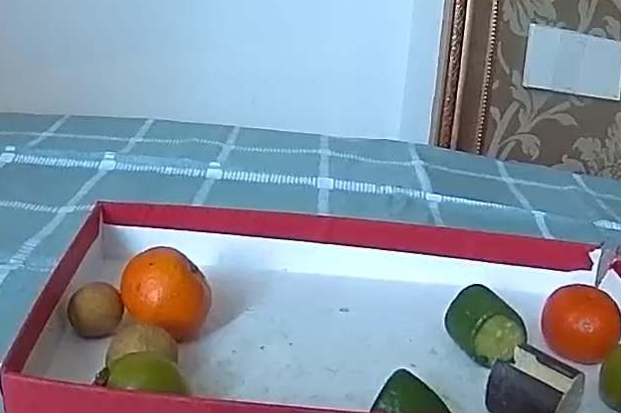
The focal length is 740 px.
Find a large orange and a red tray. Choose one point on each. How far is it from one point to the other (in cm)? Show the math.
Large orange: at (165, 293), depth ≈ 32.5 cm
Red tray: at (43, 409), depth ≈ 26.3 cm
Offset in the image plane ≈ 6.0 cm
Depth offset = 32.5 - 26.3 = 6.2 cm
Total distance = sqrt(offset in the image plane^2 + depth offset^2) = sqrt(6.0^2 + 6.2^2) = 8.6 cm
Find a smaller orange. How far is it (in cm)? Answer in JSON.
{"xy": [578, 316], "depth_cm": 33.9}
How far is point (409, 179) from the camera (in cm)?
62.0
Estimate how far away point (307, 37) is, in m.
0.920
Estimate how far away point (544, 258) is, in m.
0.412
